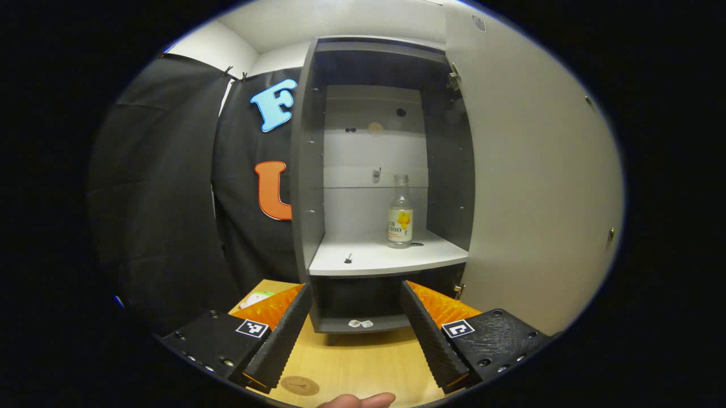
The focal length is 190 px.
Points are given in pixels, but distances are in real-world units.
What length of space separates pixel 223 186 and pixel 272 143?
0.337 meters

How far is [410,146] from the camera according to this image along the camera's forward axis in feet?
1.863

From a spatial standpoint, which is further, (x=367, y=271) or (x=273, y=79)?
(x=273, y=79)

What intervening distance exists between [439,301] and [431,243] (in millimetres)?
370

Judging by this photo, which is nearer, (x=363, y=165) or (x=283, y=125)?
(x=363, y=165)

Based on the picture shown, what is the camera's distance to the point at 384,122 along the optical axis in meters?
0.550

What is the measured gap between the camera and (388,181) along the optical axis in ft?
1.890

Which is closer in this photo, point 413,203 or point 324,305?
point 324,305

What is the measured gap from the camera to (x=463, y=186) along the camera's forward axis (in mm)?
373

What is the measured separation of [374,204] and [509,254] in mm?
430

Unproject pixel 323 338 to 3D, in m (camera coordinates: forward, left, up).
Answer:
(0.378, 0.108, -0.430)

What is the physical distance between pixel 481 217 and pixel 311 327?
573mm

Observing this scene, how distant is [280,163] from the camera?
2.337ft

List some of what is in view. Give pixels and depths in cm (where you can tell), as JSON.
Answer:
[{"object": "round brown coaster", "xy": [299, 386]}, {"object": "white shelf", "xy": [385, 258], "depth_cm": 37.3}, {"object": "yellow label", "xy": [400, 212], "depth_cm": 41.2}]

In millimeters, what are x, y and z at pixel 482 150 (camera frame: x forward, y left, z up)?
(282, -238, 124)

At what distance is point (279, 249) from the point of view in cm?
74.6

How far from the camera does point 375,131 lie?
0.552m

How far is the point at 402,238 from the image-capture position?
1.376 ft
